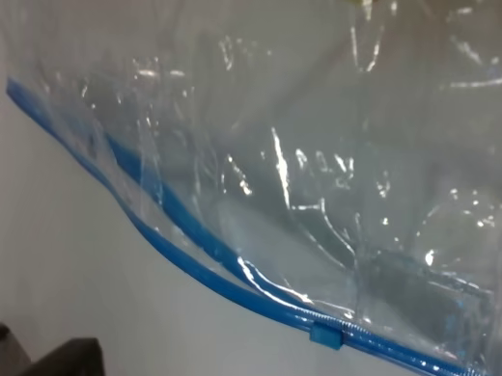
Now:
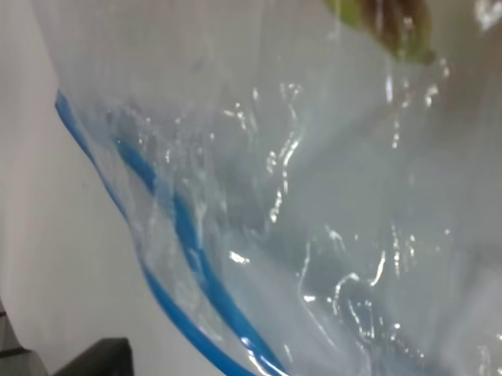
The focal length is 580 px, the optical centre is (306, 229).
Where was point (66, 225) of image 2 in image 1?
[24, 195]
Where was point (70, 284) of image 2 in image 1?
[35, 253]
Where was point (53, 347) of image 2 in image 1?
[23, 317]
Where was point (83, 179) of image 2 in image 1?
[38, 148]
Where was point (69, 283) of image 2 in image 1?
[33, 252]
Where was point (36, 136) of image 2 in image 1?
out of view
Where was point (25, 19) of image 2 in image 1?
out of view
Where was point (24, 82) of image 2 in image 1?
out of view
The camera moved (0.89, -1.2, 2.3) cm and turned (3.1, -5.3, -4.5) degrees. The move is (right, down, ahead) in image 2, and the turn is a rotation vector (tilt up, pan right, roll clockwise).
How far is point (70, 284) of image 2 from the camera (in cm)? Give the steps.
In image 1: (35, 253)
Lens distortion: small
Without the rotation = (35, 253) rotated by (-3.1, 5.3, 4.5) degrees = (95, 264)
Disparity in x = 95 - 70 = 25 px
Pixels from centre = 95 - 306 = -211 px
Depth = (focal length * move right - pixels from centre * move ahead) / disparity = (580 * 0.89 - (-211) * 2.3) / 25 = (516.2 - (-485.3)) / 25 = 1001.5 / 25 = 40.1 cm
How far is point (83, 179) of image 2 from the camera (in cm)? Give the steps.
In image 1: (38, 148)
Lens distortion: small
Without the rotation = (38, 148) rotated by (-3.1, 5.3, 4.5) degrees = (108, 164)
Disparity in x = 108 - 83 = 25 px
Pixels from centre = 108 - 306 = -198 px
Depth = (focal length * move right - pixels from centre * move ahead) / disparity = (580 * 0.89 - (-198) * 2.3) / 25 = (516.2 - (-455.4)) / 25 = 971.6 / 25 = 38.9 cm
